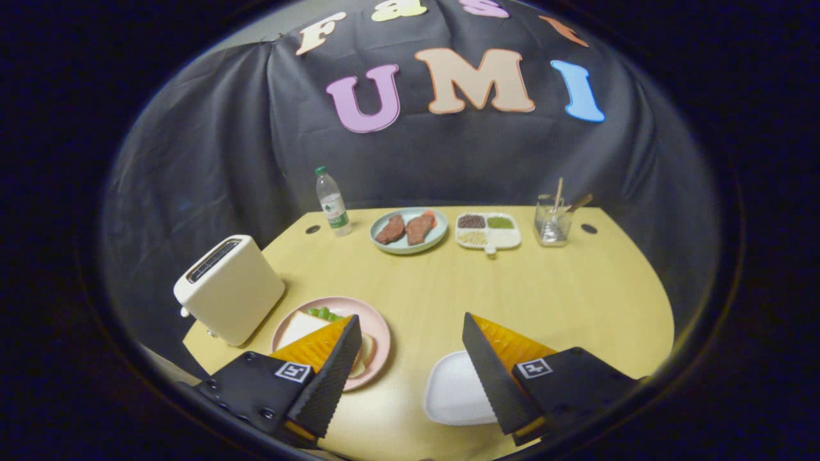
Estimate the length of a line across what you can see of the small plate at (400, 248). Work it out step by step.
Real span: about 20.7 cm
Edge pixels: (369, 230), (446, 230)
Span in pixels = 446 - 369 = 77 px
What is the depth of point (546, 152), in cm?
50.7
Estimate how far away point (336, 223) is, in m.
0.576
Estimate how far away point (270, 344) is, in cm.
26.3
